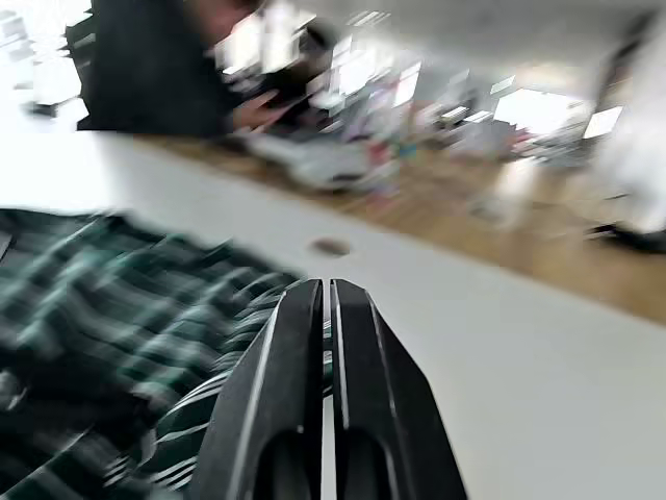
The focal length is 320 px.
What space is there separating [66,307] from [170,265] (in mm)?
84

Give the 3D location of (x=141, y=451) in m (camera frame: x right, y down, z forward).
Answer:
(-0.092, 0.088, 0.152)

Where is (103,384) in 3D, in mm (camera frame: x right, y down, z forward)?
(-125, 63, 172)

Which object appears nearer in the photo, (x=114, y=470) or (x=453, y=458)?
(x=453, y=458)

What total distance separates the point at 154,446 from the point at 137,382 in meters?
0.04

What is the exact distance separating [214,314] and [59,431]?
10.9cm

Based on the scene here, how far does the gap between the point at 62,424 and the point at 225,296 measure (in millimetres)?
128

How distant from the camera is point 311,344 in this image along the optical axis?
67mm

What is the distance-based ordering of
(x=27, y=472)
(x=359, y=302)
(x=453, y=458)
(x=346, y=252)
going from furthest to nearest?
(x=346, y=252) → (x=27, y=472) → (x=359, y=302) → (x=453, y=458)

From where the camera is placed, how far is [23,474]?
133 mm

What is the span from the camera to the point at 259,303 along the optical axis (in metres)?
0.26

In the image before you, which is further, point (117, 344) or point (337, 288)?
point (117, 344)

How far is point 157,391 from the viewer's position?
6.94 inches

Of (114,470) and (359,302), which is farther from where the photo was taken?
(114,470)

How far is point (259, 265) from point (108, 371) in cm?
15.4

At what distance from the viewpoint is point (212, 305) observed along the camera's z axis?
0.25m

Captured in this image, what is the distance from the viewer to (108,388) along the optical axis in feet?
0.56

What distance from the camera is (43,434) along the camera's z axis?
0.482ft

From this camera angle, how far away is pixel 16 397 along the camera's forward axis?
0.511ft

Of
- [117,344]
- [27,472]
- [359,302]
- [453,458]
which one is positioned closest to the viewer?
[453,458]

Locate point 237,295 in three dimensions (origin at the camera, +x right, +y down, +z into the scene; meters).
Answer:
(-0.079, 0.022, 0.266)

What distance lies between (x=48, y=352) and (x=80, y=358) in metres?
0.02

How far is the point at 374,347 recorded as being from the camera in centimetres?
6.5
